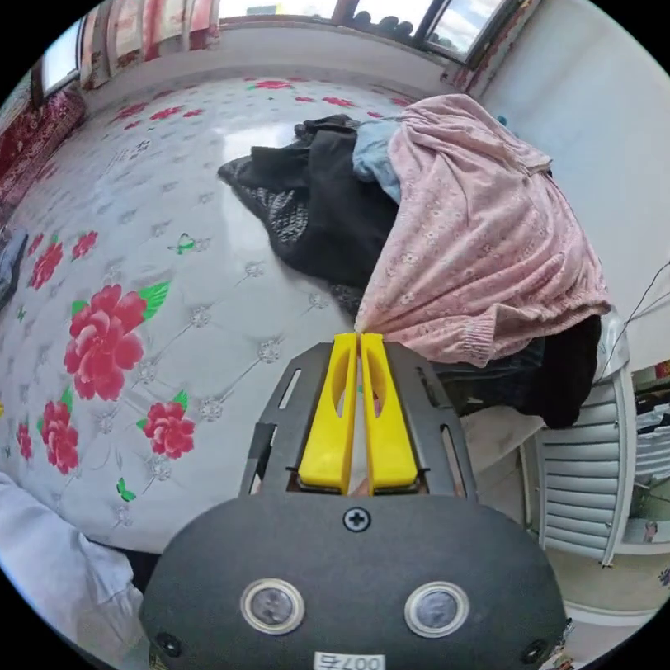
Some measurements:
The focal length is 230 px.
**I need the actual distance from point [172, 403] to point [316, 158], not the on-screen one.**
~45cm.

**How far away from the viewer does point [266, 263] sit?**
~38cm.

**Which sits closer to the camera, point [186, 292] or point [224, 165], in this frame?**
Point [186, 292].

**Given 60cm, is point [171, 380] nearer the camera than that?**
Yes.

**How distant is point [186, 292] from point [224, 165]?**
~38cm.

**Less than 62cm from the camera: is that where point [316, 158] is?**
Yes.

